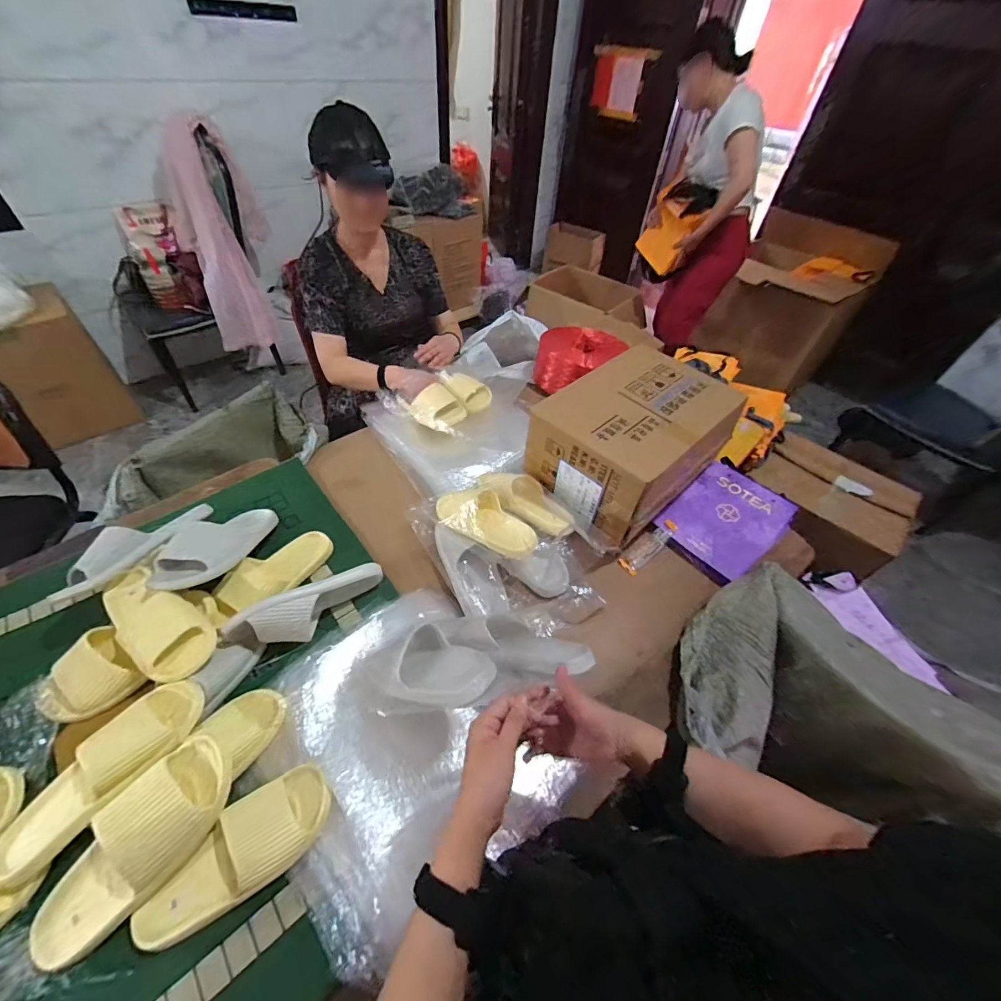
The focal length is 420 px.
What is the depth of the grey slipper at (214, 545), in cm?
77.8
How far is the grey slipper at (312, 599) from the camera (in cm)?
73.1
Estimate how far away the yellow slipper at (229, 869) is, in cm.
53.3
